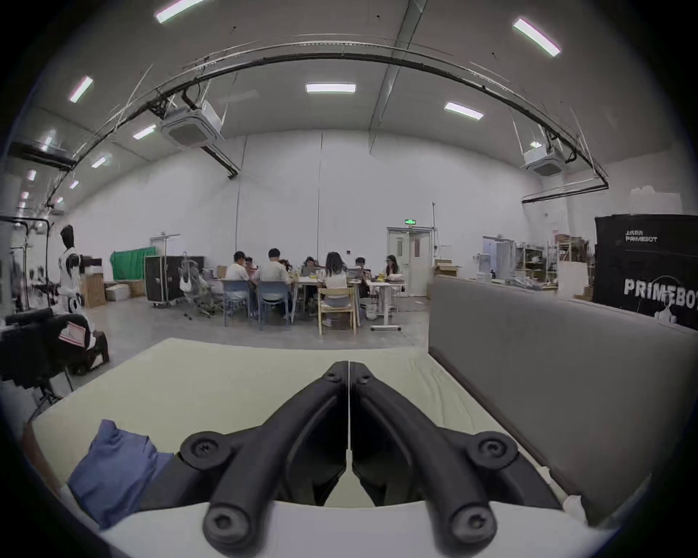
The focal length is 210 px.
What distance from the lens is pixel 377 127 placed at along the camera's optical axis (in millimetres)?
4623

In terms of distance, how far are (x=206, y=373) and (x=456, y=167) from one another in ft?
27.59

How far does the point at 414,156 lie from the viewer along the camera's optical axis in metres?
6.00

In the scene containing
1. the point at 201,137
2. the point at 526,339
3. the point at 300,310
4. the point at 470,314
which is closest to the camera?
the point at 526,339

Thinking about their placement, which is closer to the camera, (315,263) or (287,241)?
(315,263)

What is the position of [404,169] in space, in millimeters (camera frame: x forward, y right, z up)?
(6017, 1830, 3605)

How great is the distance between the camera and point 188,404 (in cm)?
60.2

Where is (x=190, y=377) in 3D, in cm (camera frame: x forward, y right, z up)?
(80.4, -83.6, -51.9)

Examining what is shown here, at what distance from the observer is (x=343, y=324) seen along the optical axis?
362.8 cm

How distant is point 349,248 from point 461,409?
5.64 m

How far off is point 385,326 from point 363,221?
3.77m

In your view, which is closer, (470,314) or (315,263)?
(470,314)

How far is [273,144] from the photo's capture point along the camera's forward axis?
18.178 feet

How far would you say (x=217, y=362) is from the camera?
3.362 ft

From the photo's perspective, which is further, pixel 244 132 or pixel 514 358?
pixel 244 132

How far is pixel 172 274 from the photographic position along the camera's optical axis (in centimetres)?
412.2

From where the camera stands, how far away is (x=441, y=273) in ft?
19.11

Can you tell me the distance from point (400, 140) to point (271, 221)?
507.2 cm

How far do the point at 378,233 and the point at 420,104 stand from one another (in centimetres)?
409.1

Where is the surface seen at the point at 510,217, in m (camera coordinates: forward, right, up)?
(6.579, 6.651, 2.557)

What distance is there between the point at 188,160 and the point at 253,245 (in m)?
4.45

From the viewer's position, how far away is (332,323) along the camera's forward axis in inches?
141.84

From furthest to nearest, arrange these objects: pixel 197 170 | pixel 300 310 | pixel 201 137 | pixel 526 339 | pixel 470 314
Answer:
pixel 197 170, pixel 300 310, pixel 201 137, pixel 470 314, pixel 526 339
